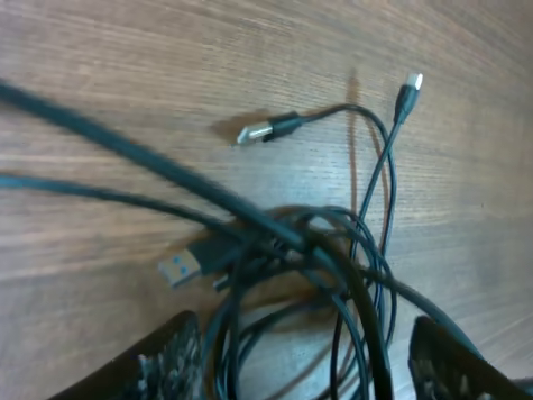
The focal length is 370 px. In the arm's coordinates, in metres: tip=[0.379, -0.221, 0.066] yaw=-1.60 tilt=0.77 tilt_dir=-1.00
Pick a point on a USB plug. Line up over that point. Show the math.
USB plug: pixel (180, 267)
Going straight down, the gripper lands at: (193, 272)
Gap right in the image ≈ -0.006 m
Gap up in the image ≈ 0.003 m
Image right, in the arm's axes = (cos(yaw), sin(yaw)) = (cos(-1.60), sin(-1.60)) = (-0.029, -1.000)
Image up, in the arm's axes = (-sin(yaw), cos(yaw)) = (1.000, -0.029)
Move = gap right · image right + gap up · image up = -0.006 · (-0.029, -1.000) + 0.003 · (1.000, -0.029) = (0.003, 0.006) m
New position = tip + move = (0.379, -0.221) + (0.003, 0.006) = (0.382, -0.215) m
Length of the move = √(0.003² + 0.006²) = 0.007 m
Lined up to begin with (within 0.02 m)? 0.007 < 0.02, so yes
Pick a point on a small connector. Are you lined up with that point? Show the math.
Small connector: pixel (411, 83)
Going straight down, the gripper lands at: (193, 272)
Gap right in the image ≈ 0.147 m
Gap up in the image ≈ 0.106 m
Image right, in the arm's axes = (cos(yaw), sin(yaw)) = (cos(-1.60), sin(-1.60)) = (-0.029, -1.000)
Image up, in the arm's axes = (-sin(yaw), cos(yaw)) = (1.000, -0.029)
Move = gap right · image right + gap up · image up = 0.147 · (-0.029, -1.000) + 0.106 · (1.000, -0.029) = (0.102, -0.150) m
New position = tip + move = (0.379, -0.221) + (0.102, -0.150) = (0.481, -0.371) m
Length of the move = √(0.102² + (-0.150)²) = 0.181 m
Lined up (within 0.02 m)? 0.181 ≥ 0.02, so no
